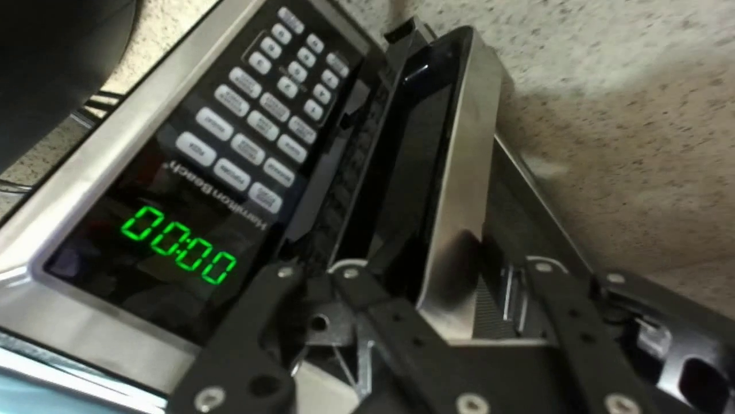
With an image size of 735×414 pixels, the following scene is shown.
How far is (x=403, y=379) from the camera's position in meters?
0.080

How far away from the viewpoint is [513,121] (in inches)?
14.25

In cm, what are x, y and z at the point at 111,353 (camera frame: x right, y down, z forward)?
(-9.1, 5.1, 14.9)

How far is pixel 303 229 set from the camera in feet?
0.700

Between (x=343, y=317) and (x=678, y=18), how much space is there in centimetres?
29.7

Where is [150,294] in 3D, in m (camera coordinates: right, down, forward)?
(-0.083, 0.032, 0.159)

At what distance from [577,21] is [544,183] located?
0.161 meters

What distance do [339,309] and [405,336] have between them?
0.100 feet

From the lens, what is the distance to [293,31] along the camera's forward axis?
0.251m

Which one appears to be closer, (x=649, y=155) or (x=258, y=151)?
(x=258, y=151)

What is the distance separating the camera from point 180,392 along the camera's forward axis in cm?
8.0

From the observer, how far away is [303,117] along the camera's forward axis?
23.6 centimetres

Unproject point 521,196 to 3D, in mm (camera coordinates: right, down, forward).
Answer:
(137, -11, 381)

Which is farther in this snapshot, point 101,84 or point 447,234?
point 101,84

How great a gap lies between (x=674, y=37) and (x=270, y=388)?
32.9cm

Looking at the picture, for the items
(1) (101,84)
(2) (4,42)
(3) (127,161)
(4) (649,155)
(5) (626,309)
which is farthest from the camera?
(1) (101,84)

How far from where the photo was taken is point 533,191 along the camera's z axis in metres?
0.381

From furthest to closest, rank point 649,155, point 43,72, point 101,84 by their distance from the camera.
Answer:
1. point 101,84
2. point 649,155
3. point 43,72

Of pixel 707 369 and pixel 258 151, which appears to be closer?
pixel 707 369

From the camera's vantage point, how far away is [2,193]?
1.340ft

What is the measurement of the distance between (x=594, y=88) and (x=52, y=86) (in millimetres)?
406

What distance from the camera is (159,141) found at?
17.8cm

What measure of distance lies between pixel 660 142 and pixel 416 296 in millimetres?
309
